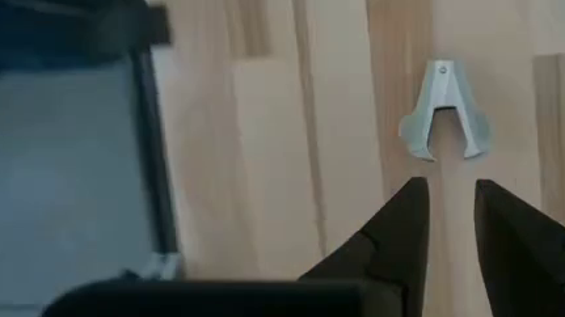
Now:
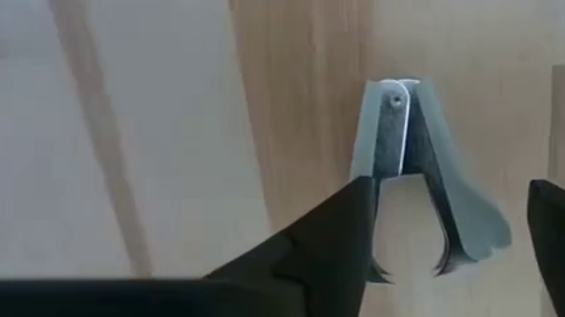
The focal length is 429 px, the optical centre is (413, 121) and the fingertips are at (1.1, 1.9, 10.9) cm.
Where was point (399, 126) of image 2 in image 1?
[443, 82]
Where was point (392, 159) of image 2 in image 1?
[439, 98]
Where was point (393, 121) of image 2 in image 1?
[440, 79]
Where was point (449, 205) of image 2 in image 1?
[464, 122]
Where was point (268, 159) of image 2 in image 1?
[380, 103]
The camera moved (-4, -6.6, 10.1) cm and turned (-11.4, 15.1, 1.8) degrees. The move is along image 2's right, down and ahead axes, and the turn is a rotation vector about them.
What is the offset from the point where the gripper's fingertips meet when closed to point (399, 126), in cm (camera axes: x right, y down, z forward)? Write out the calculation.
In image 1: (443, 82)
Lens distortion: small
Without the rotation = (443, 82) rotated by (11.4, -15.1, -1.8) degrees = (325, -8)
Parallax in y = -8 - 126 = -134 px
Pixels from centre = -8 - 121 = -129 px
Depth = (focal length * move down - pixels from centre * move ahead) / parallax = (429 * (-6.6) - (-129) * 10.1) / (-134) = (-2831.4 - (-1302.9)) / (-134) = -1528.5 / (-134) = 11.4 cm
Right of the camera = (x - centre x) * depth / focal length = (399 - 413) * 11.4 / 429 = -0.4 cm
Down from the camera = (y - centre y) * depth / focal length = (126 - 121) * 11.4 / 429 = 0.1 cm
Offset = (right, down, depth) - fingertips = (-0.4, 0.1, 11.4) - (1.1, 1.9, 10.9) = (-1.5, -1.8, 0.5) cm
Between the fingers? maybe
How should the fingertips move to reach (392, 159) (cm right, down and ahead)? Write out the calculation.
In image 1: (439, 98)
Lens distortion: small
Without the rotation = (439, 98) rotated by (11.4, -15.1, -1.8) degrees = (321, 9)
Parallax in y = 9 - 159 = -150 px
Pixels from centre = 9 - 121 = -112 px
Depth = (focal length * move down - pixels from centre * move ahead) / parallax = (429 * (-6.6) - (-112) * 10.1) / (-150) = (-2831.4 - (-1131.2)) / (-150) = -1700.2 / (-150) = 11.3 cm
Right of the camera = (x - centre x) * depth / focal length = (392 - 413) * 11.3 / 429 = -0.6 cm
Down from the camera = (y - centre y) * depth / focal length = (159 - 121) * 11.3 / 429 = 1.0 cm
Offset = (right, down, depth) - fingertips = (-0.6, 1.0, 11.3) - (1.1, 1.9, 10.9) = (-1.7, -0.9, 0.4) cm
Between the fingers? maybe
